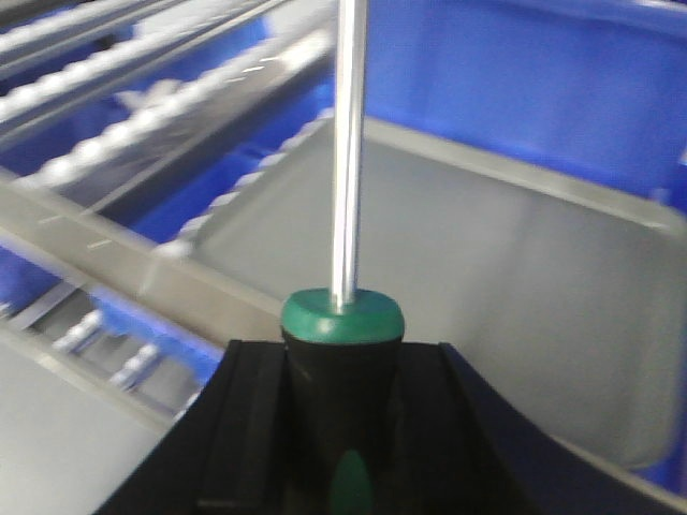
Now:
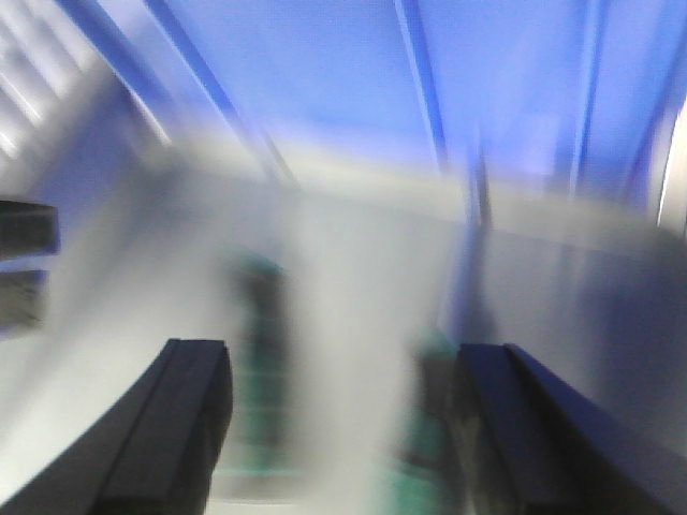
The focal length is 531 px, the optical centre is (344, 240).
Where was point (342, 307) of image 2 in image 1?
[491, 225]
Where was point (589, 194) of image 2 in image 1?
[639, 195]
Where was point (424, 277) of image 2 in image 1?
[542, 220]
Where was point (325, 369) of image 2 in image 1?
[484, 252]
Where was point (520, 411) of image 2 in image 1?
on the gripper
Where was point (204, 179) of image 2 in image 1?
[380, 147]
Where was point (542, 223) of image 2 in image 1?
[609, 208]
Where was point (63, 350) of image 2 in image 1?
[287, 216]
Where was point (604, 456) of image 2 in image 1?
on the gripper
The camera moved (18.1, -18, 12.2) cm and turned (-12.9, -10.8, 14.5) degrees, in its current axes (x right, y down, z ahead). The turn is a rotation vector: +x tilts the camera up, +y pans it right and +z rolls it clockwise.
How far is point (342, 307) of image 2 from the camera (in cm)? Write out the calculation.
In image 1: (491, 225)
Lens distortion: small
Without the rotation = (491, 225) rotated by (12.9, 10.8, -14.5) degrees = (589, 42)
Shift in y = 42 - 307 = -265 px
Pixels from centre = 42 - 240 = -198 px
Depth = (focal length × move down - pixels from centre × move ahead) / shift = (531 × (-18) - (-198) × 12.2) / (-265) = (-9558 - (-2415.6)) / (-265) = -7142.4 / (-265) = 27.0 cm
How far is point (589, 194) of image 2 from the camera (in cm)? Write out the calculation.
In image 1: (639, 195)
Lens distortion: small
Without the rotation = (639, 195) rotated by (12.9, 10.8, -14.5) degrees = (771, -49)
Shift in y = -49 - 194 = -243 px
Pixels from centre = -49 - 240 = -289 px
Depth = (focal length × move down - pixels from centre × move ahead) / shift = (531 × (-18) - (-289) × 12.2) / (-243) = (-9558 - (-3525.8)) / (-243) = -6032.2 / (-243) = 24.8 cm
